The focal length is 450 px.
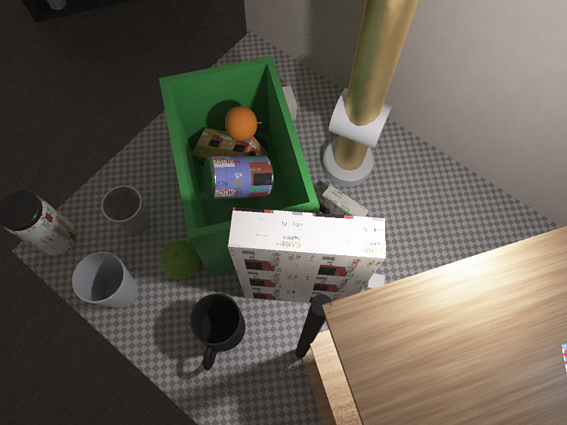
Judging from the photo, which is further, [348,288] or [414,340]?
[348,288]

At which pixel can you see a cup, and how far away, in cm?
(104, 281), 83.4 cm

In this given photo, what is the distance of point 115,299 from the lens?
0.755 metres

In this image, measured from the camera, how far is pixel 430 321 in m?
0.389

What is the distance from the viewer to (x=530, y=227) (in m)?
0.906

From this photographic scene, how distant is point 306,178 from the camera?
0.699 metres

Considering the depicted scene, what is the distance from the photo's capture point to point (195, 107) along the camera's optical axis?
84.8 centimetres

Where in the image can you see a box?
(303, 253)

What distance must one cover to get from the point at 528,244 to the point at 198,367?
592 millimetres

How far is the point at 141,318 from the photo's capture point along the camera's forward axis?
83.2cm

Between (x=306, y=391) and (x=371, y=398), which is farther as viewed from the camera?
(x=306, y=391)

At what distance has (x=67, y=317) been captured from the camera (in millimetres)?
1564

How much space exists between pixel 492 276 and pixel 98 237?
0.738 meters

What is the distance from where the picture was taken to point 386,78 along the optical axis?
2.101ft

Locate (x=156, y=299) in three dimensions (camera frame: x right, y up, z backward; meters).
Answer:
(-0.238, -0.163, -0.845)

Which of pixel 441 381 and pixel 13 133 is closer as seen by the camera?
pixel 441 381

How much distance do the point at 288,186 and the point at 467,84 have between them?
37.6 cm

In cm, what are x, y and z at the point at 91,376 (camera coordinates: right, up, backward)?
(-63.4, -54.1, -149.2)

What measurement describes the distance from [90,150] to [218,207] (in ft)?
3.729
